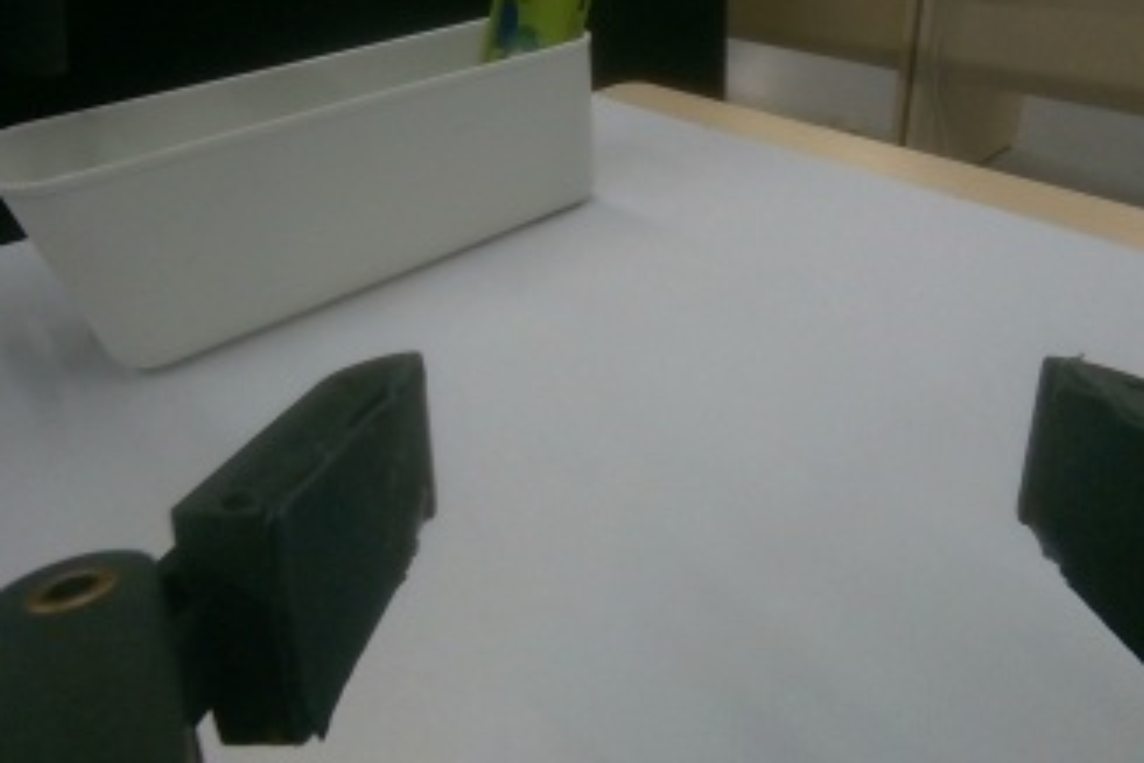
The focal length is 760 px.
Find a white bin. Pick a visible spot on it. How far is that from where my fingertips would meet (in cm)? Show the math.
Where the fingertips would meet: at (716, 401), depth: about 11.2 cm
White bin: at (229, 197), depth: about 32.2 cm
Ahead = object depth - fingertip depth = 32.2 - 11.2 = 21.0 cm
Right of the fingertips: about -19.0 cm
Down from the fingertips: about -7.1 cm
Distance = sqrt(ahead^2 + right^2 + down^2) = sqrt(21.0^2 + (-19.0)^2 + (-7.1)^2) = 29.2 cm
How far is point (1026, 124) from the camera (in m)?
2.226
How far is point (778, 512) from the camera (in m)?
0.251
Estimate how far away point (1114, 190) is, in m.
1.907
